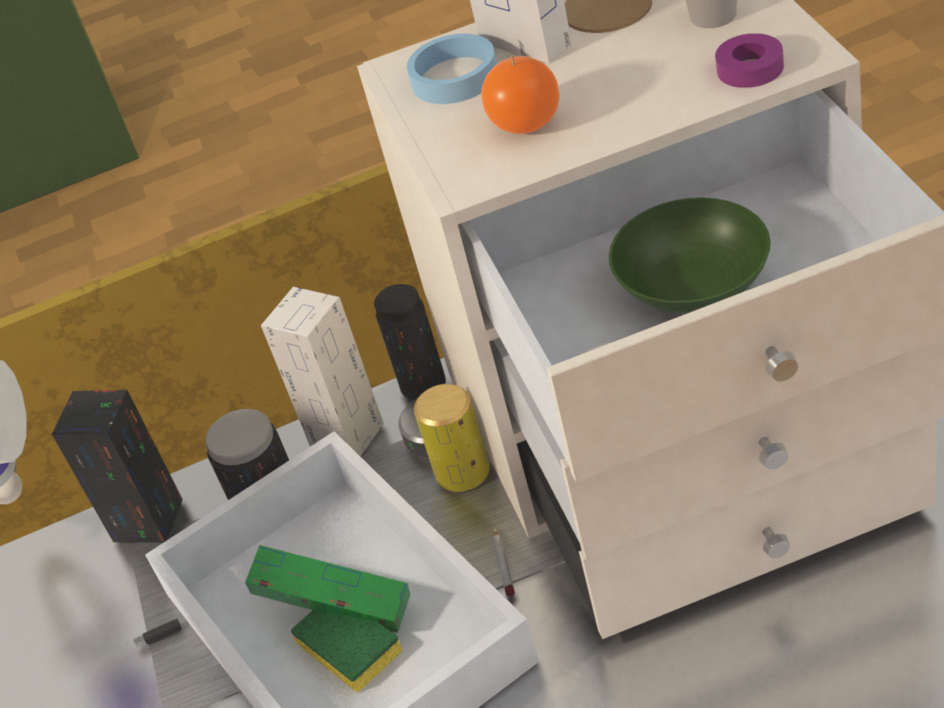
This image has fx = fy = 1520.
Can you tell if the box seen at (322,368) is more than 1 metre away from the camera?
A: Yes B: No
A
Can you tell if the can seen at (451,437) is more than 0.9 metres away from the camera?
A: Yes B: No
A
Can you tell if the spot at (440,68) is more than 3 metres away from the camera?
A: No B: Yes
A
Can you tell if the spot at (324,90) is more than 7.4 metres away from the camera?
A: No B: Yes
A
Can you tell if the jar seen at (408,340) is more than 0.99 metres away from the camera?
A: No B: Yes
B
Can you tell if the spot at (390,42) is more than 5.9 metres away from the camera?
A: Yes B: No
B
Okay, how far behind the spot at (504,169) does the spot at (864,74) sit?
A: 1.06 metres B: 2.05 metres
B
